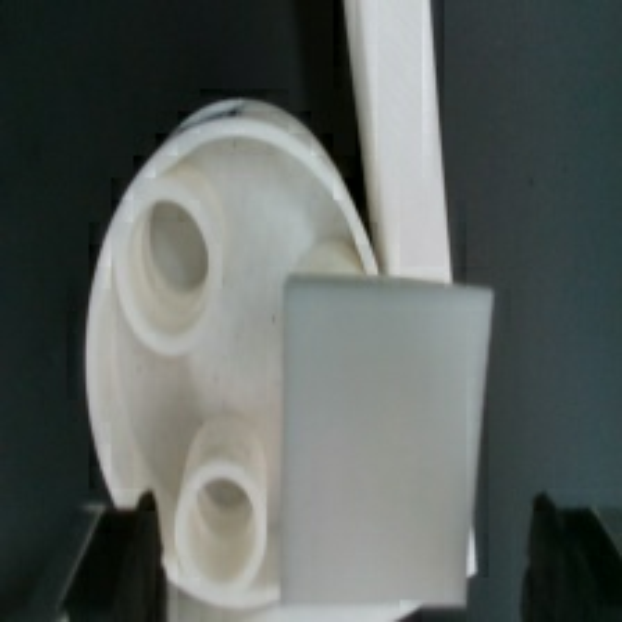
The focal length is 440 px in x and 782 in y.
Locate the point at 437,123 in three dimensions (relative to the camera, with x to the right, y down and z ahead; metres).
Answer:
(0.038, -0.032, 0.137)

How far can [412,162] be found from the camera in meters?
0.14

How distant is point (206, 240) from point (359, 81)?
0.06 m

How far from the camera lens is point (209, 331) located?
160mm

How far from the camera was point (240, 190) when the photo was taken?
15.3 centimetres

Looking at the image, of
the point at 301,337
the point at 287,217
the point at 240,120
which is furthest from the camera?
the point at 287,217

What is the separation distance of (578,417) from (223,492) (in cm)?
15.9

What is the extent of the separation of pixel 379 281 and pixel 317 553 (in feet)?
0.10

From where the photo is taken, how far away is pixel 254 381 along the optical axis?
16.5 centimetres

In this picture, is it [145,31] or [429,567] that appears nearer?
[429,567]

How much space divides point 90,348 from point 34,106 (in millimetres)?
55

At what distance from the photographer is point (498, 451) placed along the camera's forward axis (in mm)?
200

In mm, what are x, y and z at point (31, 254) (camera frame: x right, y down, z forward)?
(-104, -11, 161)

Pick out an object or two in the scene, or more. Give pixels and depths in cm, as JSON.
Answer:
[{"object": "upright leg", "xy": [390, 417], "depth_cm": 7.6}, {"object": "seat", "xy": [181, 306], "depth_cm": 15.0}]

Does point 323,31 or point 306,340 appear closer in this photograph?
point 306,340

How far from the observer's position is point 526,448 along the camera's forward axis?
20.1 cm

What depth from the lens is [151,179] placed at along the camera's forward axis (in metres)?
0.13

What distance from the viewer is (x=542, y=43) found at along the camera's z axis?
0.17 meters
